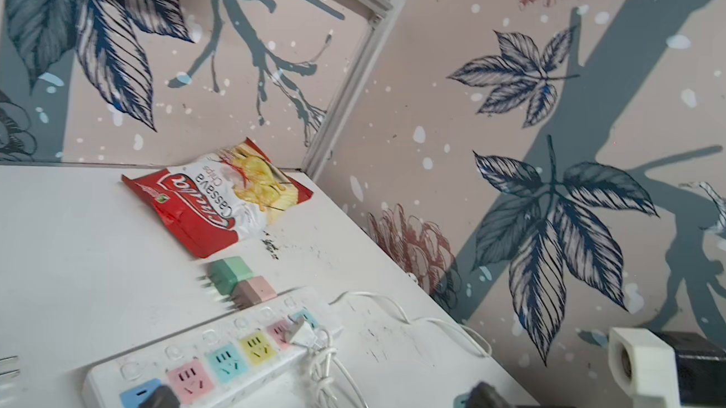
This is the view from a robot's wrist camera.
If the gripper's lateral error is its position minus the white square socket block at <217, 360>'s, with leftward positive in the camera view, is that error positive or negative? Answer: negative
Once the photo is flipped top to bottom, which side of the frame holds the white square socket block at <217, 360>, left or right? Answer: left
